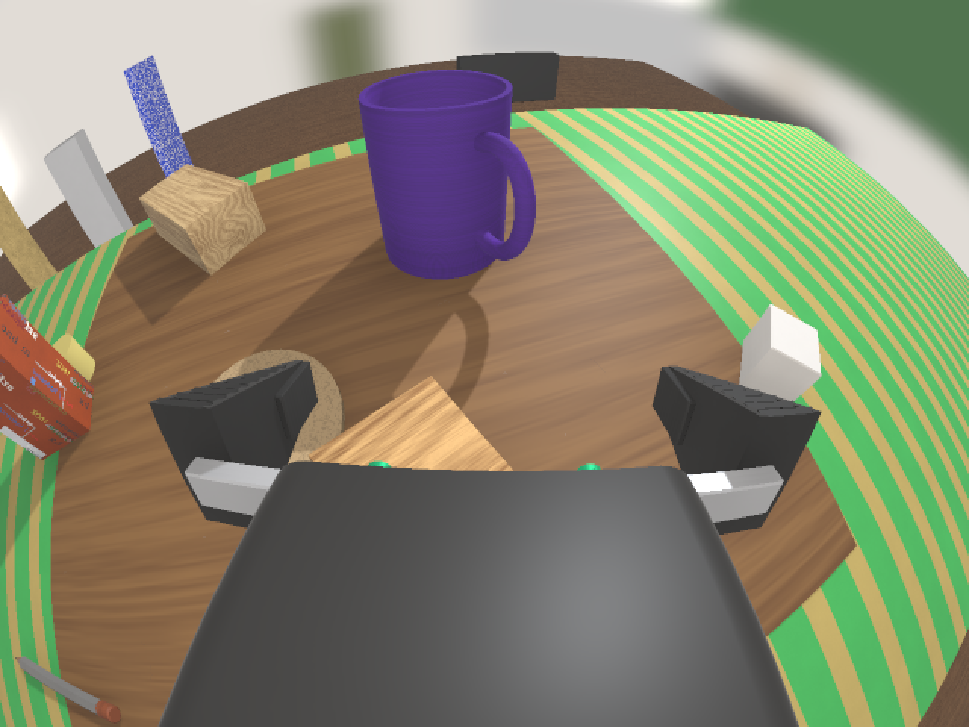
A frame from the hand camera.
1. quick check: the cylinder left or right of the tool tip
Confirmed: left.
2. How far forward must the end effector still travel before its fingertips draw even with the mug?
The mug is 9.9 centimeters ahead.
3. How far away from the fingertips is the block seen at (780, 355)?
About 15.6 centimeters.
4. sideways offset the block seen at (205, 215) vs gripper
Best guess: 18.9 centimeters left.
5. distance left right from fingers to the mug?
1.9 centimeters left, roughly.
